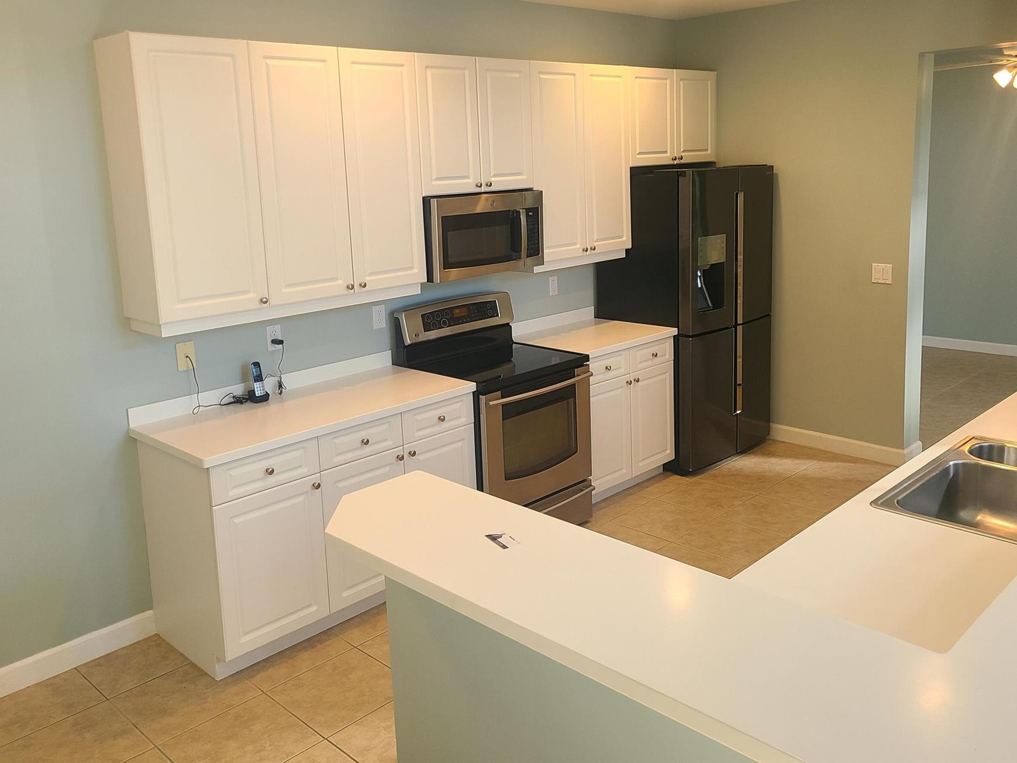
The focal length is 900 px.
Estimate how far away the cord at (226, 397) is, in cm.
386.3
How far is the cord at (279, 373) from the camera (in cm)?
407.3
